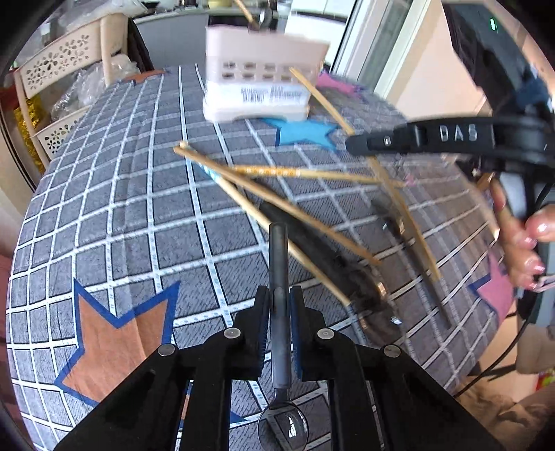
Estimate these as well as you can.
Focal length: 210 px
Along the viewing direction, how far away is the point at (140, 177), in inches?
Approximately 7.1 inches.
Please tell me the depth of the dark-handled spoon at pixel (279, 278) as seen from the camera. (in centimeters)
Approximately 12.4 centimeters.
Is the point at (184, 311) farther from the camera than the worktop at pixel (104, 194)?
Nope.
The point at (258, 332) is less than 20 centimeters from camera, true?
Yep.
